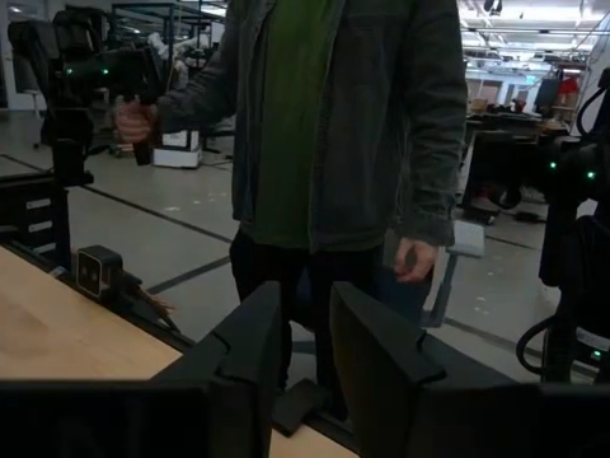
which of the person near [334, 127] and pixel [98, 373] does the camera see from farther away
The person near [334, 127].
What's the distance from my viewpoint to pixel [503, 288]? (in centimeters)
267.8 cm.
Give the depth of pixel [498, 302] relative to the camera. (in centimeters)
246.6 cm.
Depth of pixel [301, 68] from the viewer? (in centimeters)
68.9 cm.
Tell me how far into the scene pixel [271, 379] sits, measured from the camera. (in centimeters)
7.9 cm.
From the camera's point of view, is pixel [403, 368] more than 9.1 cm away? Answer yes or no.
No.
